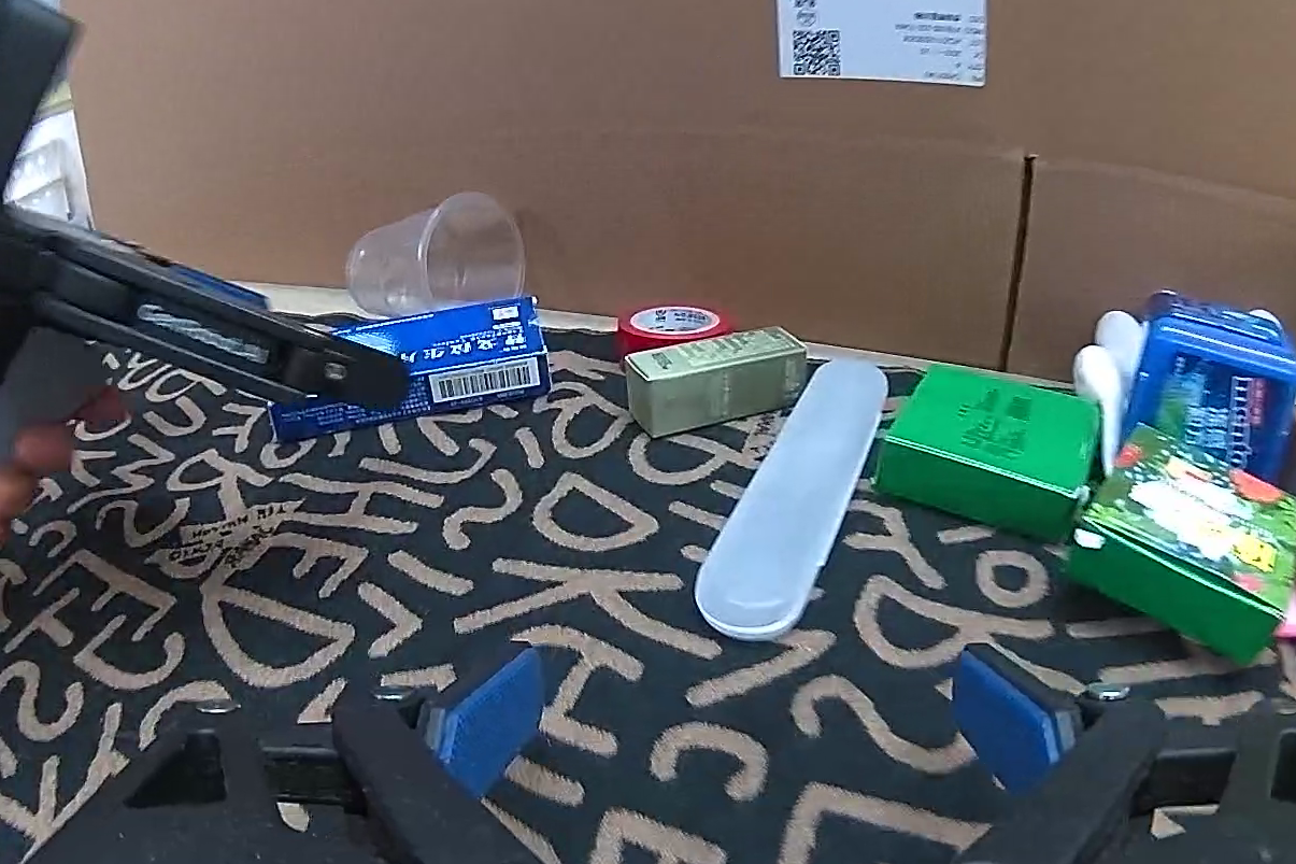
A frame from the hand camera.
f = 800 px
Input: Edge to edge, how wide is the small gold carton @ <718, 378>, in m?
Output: 0.030 metres
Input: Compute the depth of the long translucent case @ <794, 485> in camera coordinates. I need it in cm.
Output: 23.9 centimetres
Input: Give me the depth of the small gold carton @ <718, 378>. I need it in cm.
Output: 27.7 centimetres
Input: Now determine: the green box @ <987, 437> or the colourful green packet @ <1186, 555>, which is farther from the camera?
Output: the green box
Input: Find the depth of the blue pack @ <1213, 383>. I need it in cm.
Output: 21.8 centimetres
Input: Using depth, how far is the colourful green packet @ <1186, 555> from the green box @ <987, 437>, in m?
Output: 0.079 metres
